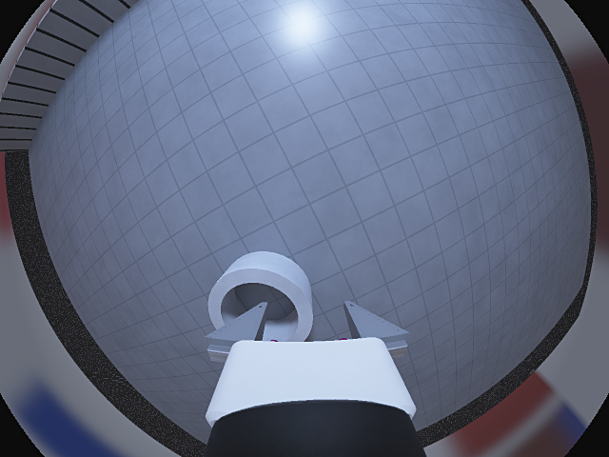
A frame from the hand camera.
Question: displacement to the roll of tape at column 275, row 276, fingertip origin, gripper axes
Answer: 2.5 centimetres to the left, 1.2 centimetres up and 2.8 centimetres forward

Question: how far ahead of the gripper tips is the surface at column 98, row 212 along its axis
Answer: 8.0 centimetres

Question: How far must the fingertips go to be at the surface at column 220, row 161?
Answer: 16.4 centimetres

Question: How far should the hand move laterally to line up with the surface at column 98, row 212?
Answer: 30.6 centimetres to the left

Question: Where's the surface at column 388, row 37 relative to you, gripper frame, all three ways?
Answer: 10.1 centimetres to the right, 27.8 centimetres up and 7.1 centimetres forward

